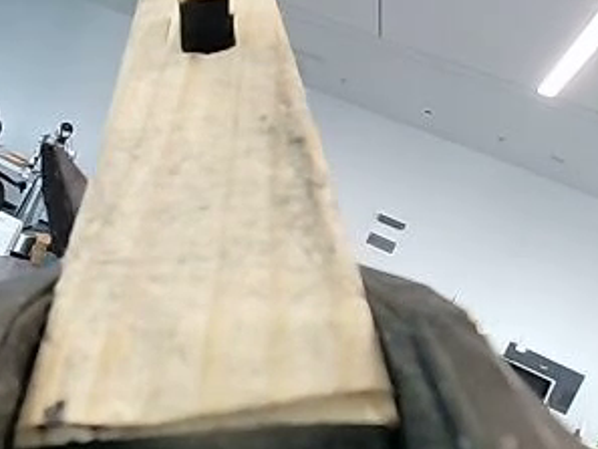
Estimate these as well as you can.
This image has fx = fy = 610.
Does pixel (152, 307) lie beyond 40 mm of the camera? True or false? True
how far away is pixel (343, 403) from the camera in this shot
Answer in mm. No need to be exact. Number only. 68
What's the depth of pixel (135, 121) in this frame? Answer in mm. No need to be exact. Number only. 96
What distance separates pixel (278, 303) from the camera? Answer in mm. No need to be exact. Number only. 76
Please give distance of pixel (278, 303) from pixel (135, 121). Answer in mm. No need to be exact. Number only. 41
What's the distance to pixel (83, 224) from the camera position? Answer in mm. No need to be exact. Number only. 83
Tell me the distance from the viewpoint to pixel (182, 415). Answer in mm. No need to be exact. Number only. 65
